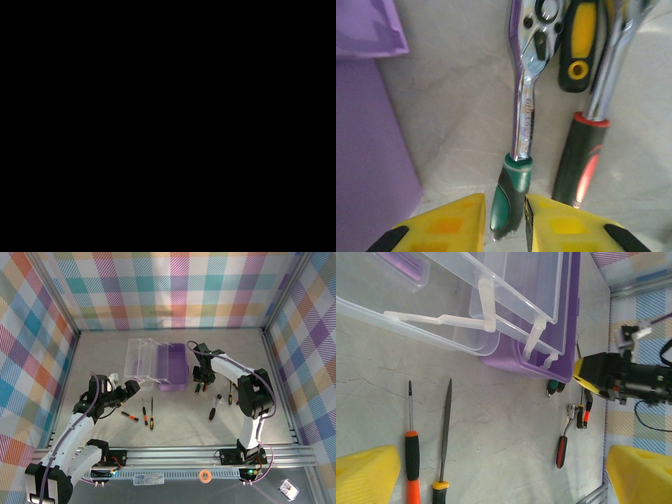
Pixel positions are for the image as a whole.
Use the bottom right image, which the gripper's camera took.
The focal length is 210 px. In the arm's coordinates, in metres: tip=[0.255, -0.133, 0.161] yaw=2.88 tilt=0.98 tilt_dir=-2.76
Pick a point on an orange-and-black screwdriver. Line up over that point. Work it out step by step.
Orange-and-black screwdriver: at (412, 454)
Going straight down, the gripper lands at: (380, 425)
Gap right in the image ~ 0.027 m
Gap up in the image ~ -0.030 m
Image right, in the arm's axes = (cos(yaw), sin(yaw)) = (cos(2.88), sin(2.88)) = (-0.966, 0.259)
Image up, in the arm's axes = (-sin(yaw), cos(yaw)) = (-0.259, -0.966)
Move = gap right * image right + gap up * image up = 0.027 * (-0.966, 0.259) + (-0.030) * (-0.259, -0.966) = (-0.018, 0.036) m
Target = tip + move = (0.255, -0.133) + (-0.018, 0.036) = (0.237, -0.097) m
Distance to move = sqrt((-0.018)**2 + 0.036**2) = 0.040 m
Lined up already (within 0.02 m)? 0.040 >= 0.02, so no
